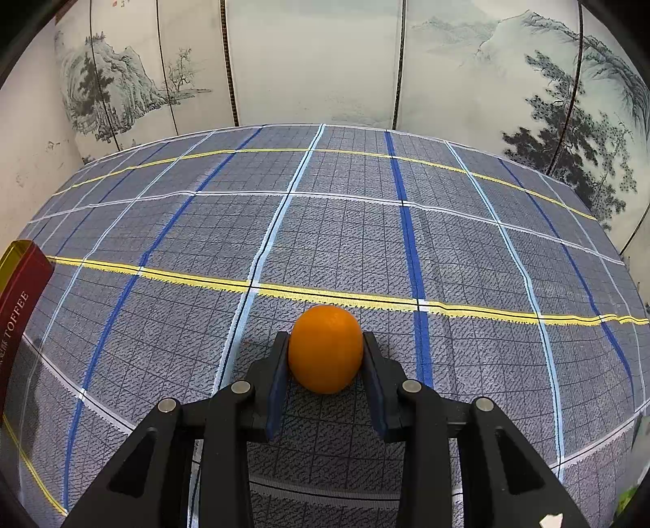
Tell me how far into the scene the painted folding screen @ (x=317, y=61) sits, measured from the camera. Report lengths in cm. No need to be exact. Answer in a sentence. The distance from the camera to the painted folding screen @ (x=317, y=61) is 49 cm.
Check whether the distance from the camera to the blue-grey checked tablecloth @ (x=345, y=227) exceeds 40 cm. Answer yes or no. no
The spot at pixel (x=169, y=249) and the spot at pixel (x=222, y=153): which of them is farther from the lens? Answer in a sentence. Of the spot at pixel (x=169, y=249) and the spot at pixel (x=222, y=153), the more distant from the viewpoint is the spot at pixel (x=222, y=153).
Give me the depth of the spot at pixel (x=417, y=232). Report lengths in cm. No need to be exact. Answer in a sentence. In this image, the depth of the spot at pixel (x=417, y=232) is roughly 18 cm.
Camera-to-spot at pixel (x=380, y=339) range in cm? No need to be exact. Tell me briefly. The spot at pixel (x=380, y=339) sits 13 cm from the camera.
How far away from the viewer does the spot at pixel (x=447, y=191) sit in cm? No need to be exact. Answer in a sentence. Looking through the camera, the spot at pixel (x=447, y=191) is about 23 cm away.
